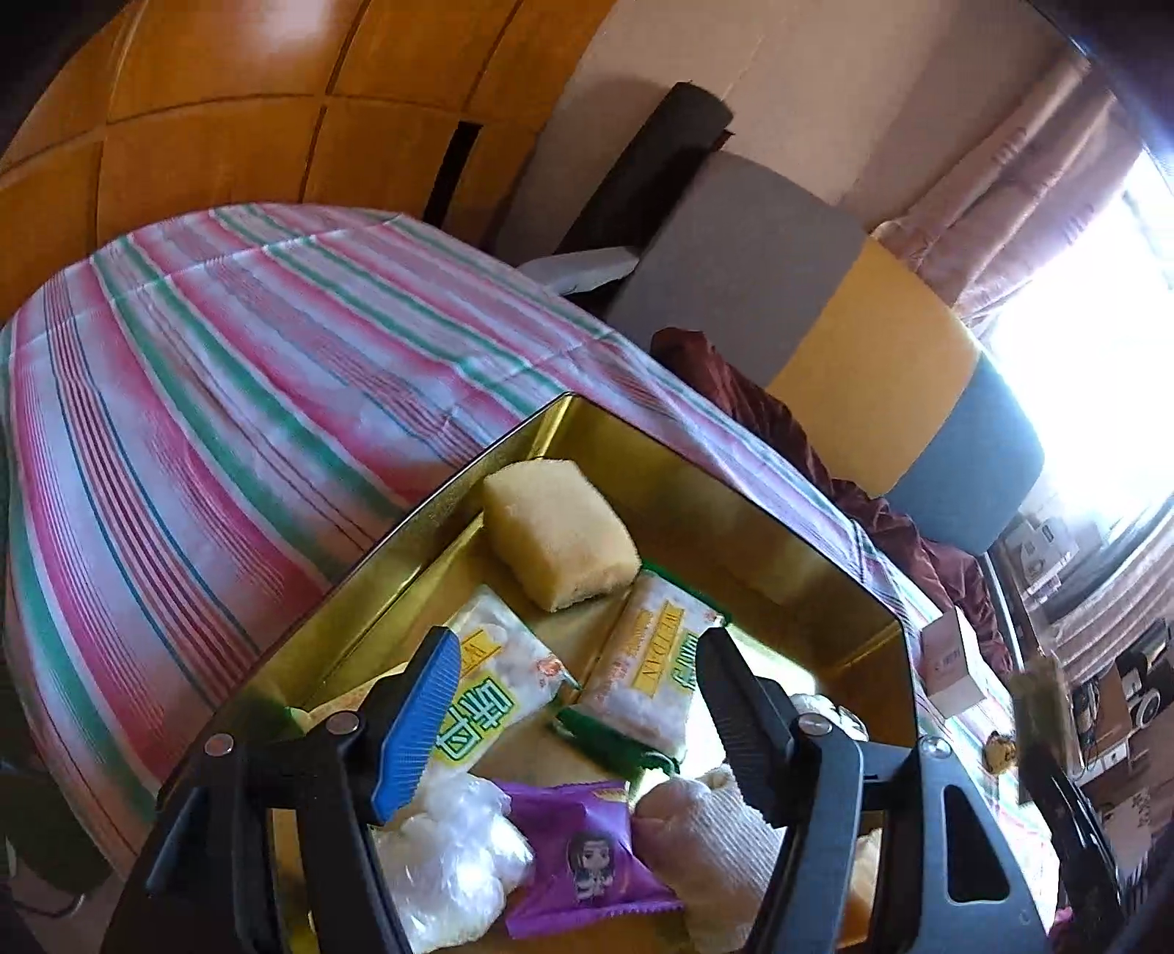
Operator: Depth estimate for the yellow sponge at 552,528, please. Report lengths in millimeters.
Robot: 197 mm.
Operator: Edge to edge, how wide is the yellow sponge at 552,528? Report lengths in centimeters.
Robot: 5.7 cm.
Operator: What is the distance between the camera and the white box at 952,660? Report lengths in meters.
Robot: 0.294 m.
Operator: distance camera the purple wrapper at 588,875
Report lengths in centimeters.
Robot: 10.0 cm.
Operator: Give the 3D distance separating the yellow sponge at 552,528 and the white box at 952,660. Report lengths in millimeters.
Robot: 395 mm.
